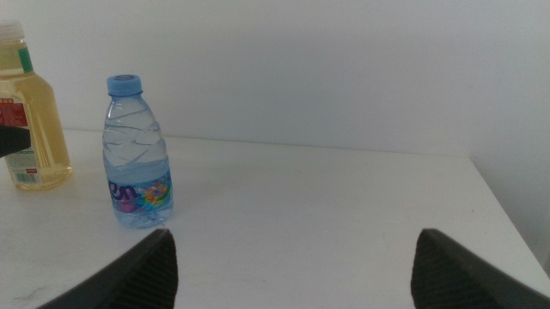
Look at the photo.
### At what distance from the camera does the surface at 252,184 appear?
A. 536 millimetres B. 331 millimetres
A

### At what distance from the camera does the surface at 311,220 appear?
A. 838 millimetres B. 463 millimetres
B

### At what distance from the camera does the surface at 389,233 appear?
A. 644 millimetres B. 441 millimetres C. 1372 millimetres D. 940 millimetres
B

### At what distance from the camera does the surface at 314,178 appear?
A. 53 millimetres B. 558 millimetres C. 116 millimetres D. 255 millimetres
B

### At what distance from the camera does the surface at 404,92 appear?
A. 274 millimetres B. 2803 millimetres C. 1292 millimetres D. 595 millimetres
D

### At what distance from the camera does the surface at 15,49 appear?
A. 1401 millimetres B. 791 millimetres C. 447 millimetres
C

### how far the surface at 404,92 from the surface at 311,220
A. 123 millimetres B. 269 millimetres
B

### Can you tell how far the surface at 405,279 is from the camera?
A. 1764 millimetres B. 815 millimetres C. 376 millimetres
C

